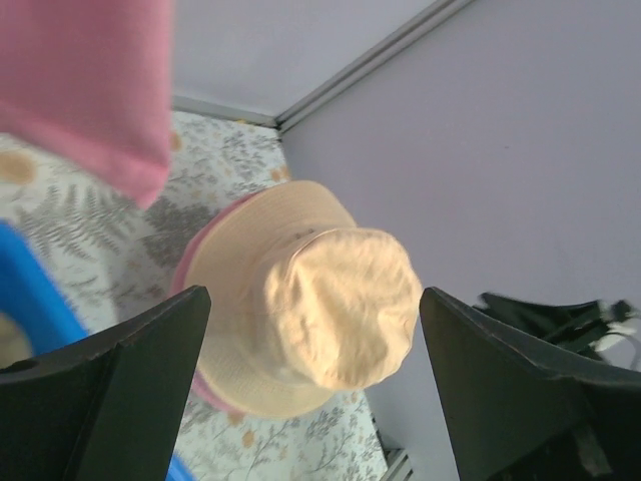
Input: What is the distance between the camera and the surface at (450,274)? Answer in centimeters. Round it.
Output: That's 69 centimeters.
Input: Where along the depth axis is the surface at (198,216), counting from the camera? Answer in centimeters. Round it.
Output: That's 59 centimeters.
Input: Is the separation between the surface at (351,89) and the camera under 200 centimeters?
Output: Yes.
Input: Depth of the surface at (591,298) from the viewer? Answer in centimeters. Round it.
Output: Roughly 58 centimeters from the viewpoint.
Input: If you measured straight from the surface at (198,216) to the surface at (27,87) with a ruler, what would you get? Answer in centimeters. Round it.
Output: It comes to 47 centimeters.
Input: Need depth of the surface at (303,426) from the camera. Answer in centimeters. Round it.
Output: Close to 61 centimeters.
